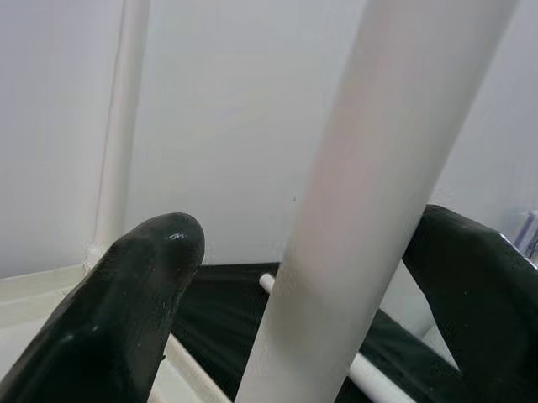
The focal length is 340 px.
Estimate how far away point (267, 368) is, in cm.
9.6
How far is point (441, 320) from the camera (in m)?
0.080
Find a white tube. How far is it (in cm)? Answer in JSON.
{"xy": [421, 54], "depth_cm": 7.1}
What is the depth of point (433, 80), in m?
0.072
